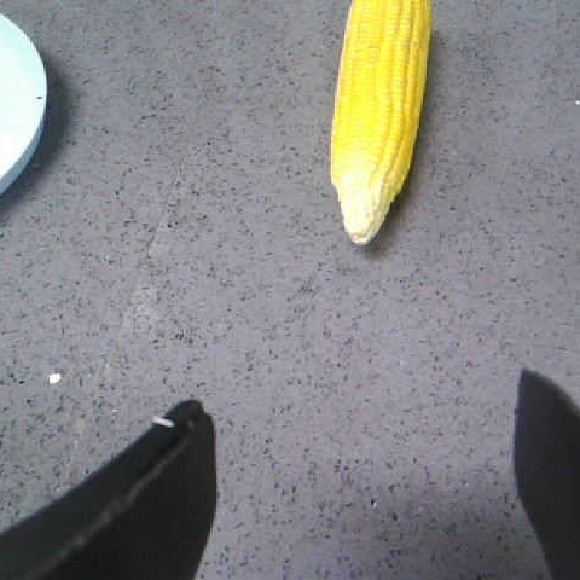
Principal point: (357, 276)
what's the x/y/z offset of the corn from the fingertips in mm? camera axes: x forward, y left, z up (195, -9, 135)
